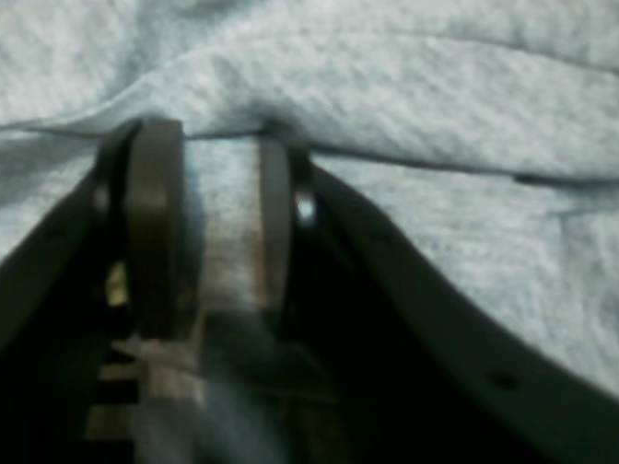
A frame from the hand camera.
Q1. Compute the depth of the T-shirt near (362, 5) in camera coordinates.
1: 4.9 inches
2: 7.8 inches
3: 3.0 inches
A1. 1

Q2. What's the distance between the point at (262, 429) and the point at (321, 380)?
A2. 0.7 inches

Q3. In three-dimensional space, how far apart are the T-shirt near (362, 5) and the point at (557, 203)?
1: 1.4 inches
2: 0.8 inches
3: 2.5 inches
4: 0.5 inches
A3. 3

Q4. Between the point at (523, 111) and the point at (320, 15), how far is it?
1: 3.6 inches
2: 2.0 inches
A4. 2

